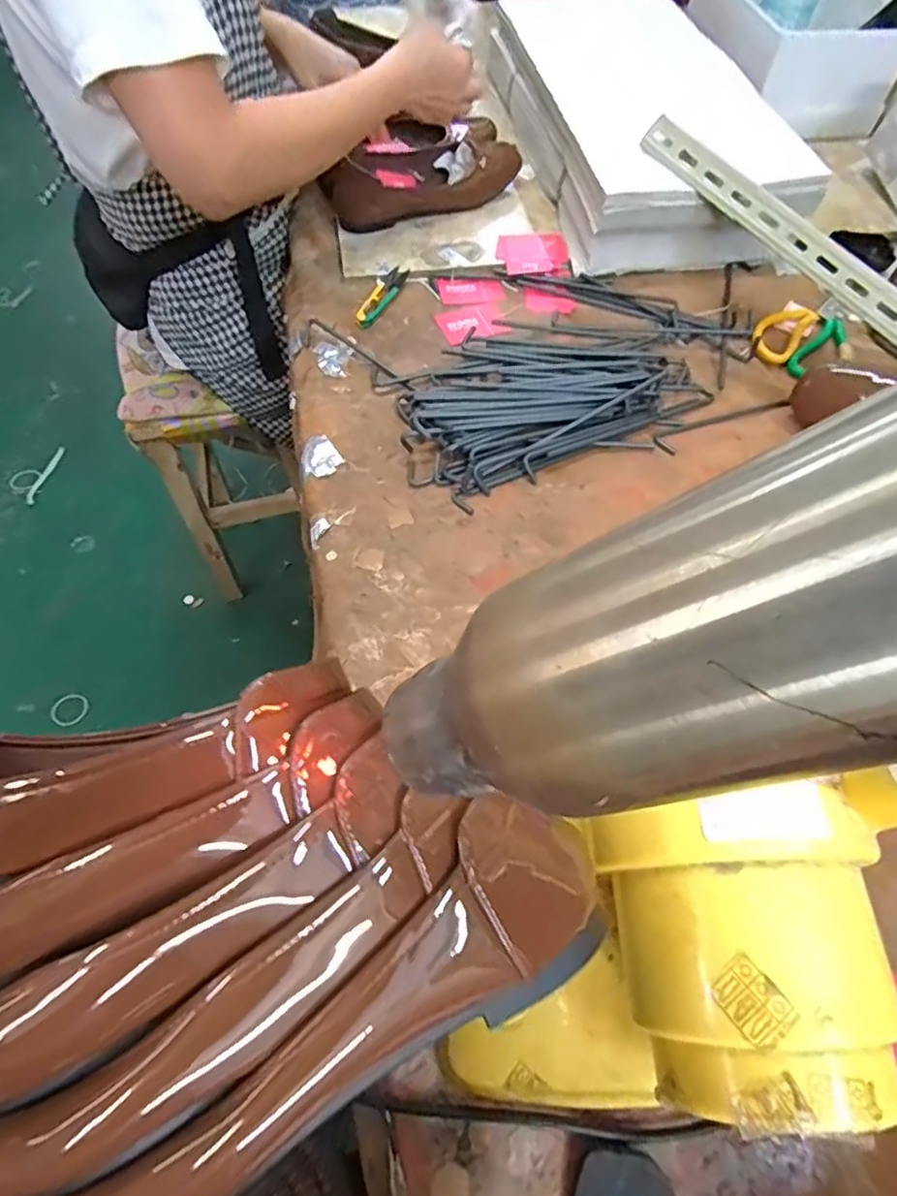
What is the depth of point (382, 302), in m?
0.69
